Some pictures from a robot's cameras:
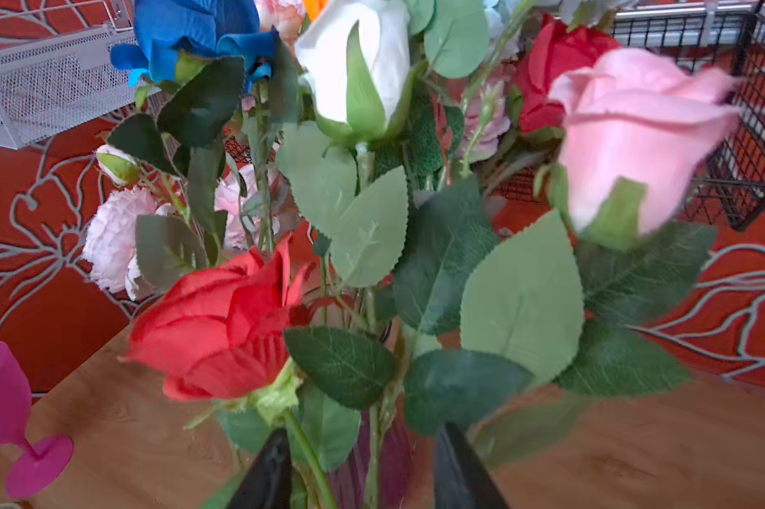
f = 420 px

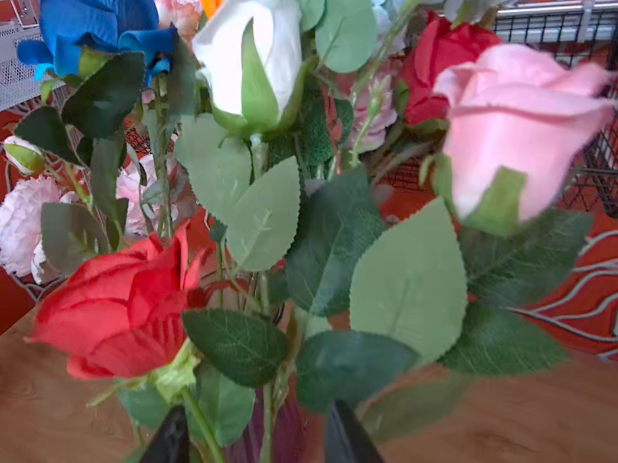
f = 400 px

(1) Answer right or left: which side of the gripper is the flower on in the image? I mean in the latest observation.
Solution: right
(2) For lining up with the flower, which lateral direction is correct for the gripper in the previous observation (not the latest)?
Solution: right
